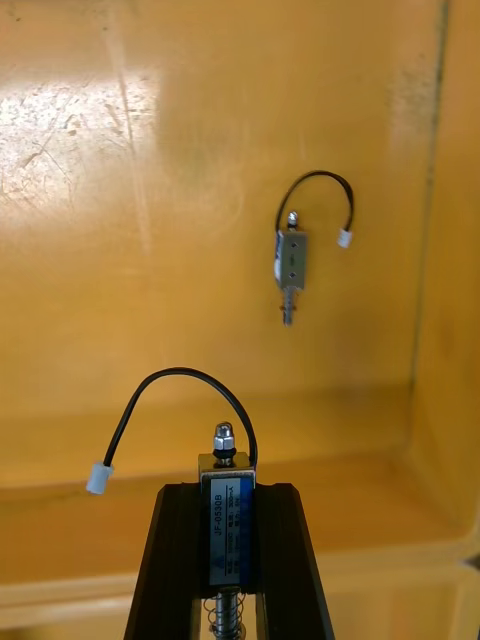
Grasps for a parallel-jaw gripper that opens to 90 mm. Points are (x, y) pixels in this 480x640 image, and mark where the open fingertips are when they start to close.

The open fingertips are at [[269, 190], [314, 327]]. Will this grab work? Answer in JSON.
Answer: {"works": true}

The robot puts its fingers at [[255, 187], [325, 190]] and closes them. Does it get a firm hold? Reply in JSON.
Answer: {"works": false, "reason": "misses"}

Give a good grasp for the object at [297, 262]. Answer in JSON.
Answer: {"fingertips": [[253, 267], [319, 267]]}

